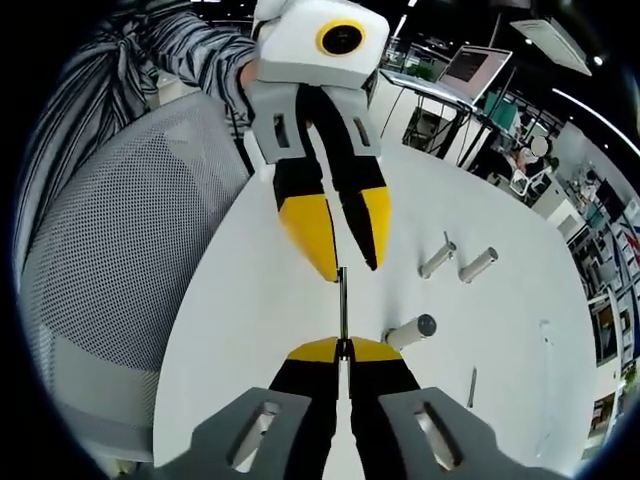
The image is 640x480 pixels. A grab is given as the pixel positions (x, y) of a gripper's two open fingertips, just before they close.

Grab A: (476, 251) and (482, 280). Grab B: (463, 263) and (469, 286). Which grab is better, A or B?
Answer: A

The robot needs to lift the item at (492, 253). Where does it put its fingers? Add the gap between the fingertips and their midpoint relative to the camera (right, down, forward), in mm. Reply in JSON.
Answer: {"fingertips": [[471, 253], [487, 277]], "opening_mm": 42, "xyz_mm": [199, 28, 239]}

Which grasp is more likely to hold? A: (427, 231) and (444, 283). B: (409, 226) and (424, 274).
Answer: A

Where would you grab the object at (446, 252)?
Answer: [[426, 256], [447, 261]]

